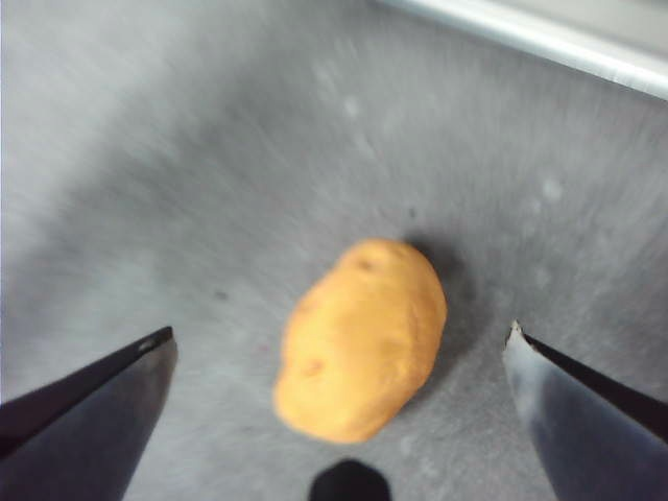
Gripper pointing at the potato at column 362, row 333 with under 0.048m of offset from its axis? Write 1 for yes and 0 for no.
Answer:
1
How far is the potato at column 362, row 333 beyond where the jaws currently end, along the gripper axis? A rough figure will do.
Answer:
0.05m
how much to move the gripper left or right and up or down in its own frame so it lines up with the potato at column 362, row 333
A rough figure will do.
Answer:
right 0.01m; down 0.03m
